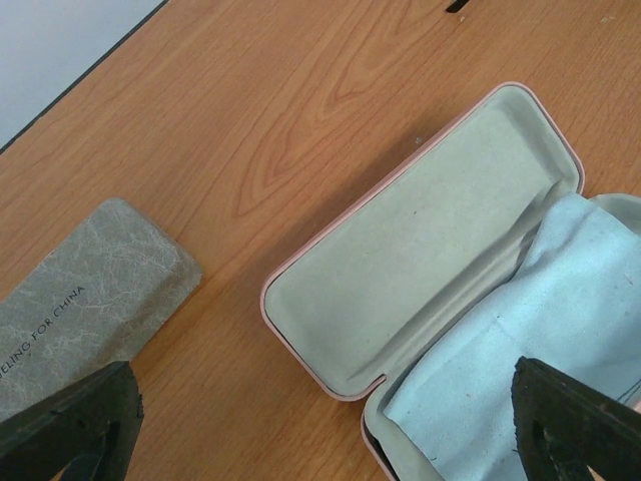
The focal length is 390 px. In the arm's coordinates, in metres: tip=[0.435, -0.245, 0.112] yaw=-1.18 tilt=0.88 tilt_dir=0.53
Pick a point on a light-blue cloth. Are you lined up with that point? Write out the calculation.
Light-blue cloth: pixel (568, 311)
Where the gripper would land if lowered vertically: (356, 402)
Offset right in the picture ≈ 0.092 m
Offset up in the picture ≈ 0.035 m
Picture right, in the arm's axes = (cos(yaw), sin(yaw)) = (cos(-1.18), sin(-1.18)) = (0.381, -0.925)
Picture up, in the arm's axes = (-sin(yaw), cos(yaw)) = (0.925, 0.381)
Move = offset right × picture right + offset up × picture up = 0.092 × (0.381, -0.925) + 0.035 × (0.925, 0.381) = (0.067, -0.072) m
Target = tip + move = (0.435, -0.245) + (0.067, -0.072) = (0.502, -0.317) m
Distance to move = √(0.067² + (-0.072)²) = 0.098 m
Lined up (within 0.02 m)? 0.098 ≥ 0.02, so no
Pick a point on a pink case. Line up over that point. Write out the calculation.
Pink case: pixel (453, 125)
Where the gripper would land if lowered vertically: (356, 402)
Offset right in the picture ≈ 0.053 m
Offset up in the picture ≈ 0.116 m
Picture right, in the arm's axes = (cos(yaw), sin(yaw)) = (cos(-1.18), sin(-1.18)) = (0.381, -0.925)
Picture up, in the arm's axes = (-sin(yaw), cos(yaw)) = (0.925, 0.381)
Move = offset right × picture right + offset up × picture up = 0.053 × (0.381, -0.925) + 0.116 × (0.925, 0.381) = (0.127, -0.005) m
Target = tip + move = (0.435, -0.245) + (0.127, -0.005) = (0.562, -0.250) m
Distance to move = √(0.127² + (-0.005)²) = 0.127 m
Already lined up (within 0.02 m)? 0.127 ≥ 0.02, so no
